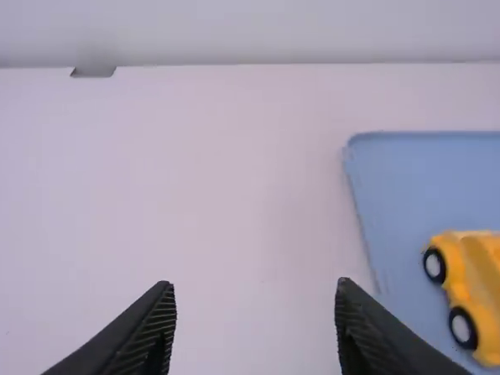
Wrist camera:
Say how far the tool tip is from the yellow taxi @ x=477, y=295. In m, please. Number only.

0.214

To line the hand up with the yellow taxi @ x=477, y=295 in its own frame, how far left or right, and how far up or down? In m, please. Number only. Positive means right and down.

[0.158, 0.103]

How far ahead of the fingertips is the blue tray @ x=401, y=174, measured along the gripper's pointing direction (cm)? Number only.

24.8

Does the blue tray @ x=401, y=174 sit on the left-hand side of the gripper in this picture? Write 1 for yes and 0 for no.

0

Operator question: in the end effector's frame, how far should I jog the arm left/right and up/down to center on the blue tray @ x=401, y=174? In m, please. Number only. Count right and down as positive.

[0.158, 0.077]

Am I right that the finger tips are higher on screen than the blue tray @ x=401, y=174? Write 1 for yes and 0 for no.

0

